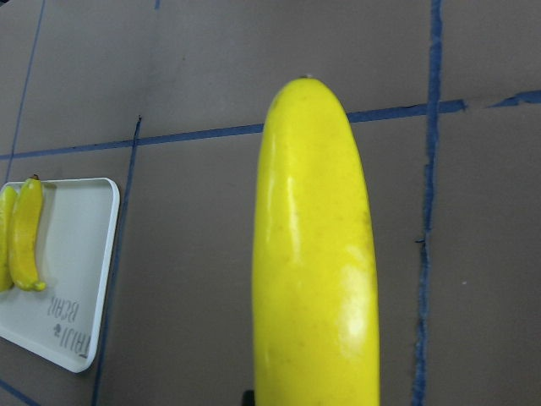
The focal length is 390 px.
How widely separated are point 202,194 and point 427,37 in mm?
285

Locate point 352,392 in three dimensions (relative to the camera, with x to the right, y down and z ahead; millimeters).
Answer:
(22, 52, 106)

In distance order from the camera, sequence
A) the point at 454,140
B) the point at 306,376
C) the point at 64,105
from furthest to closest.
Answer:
the point at 64,105 → the point at 454,140 → the point at 306,376

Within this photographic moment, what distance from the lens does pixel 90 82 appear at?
2.168 ft

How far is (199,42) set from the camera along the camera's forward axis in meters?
0.52

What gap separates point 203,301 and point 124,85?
0.36 metres

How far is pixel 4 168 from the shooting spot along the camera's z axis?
2.624 feet

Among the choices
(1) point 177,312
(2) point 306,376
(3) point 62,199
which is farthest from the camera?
(3) point 62,199

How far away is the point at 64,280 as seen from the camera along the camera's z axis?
1.964 feet

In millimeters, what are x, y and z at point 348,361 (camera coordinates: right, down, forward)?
(21, 44, 107)

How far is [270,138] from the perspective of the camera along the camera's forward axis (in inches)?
5.54

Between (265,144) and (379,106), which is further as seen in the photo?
(379,106)

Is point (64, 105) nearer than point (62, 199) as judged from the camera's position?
No

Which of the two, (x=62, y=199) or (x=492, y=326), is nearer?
(x=492, y=326)

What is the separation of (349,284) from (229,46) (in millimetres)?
434

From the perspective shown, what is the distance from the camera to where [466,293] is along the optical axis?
0.958 ft

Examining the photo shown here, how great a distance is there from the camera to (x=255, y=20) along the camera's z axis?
0.47m

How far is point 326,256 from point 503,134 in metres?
0.25

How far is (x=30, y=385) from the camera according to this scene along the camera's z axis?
0.61m

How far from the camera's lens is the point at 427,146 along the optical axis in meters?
0.33

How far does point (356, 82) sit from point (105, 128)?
41.4 centimetres

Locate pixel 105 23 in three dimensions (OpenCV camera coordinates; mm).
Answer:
(-285, -306, 668)
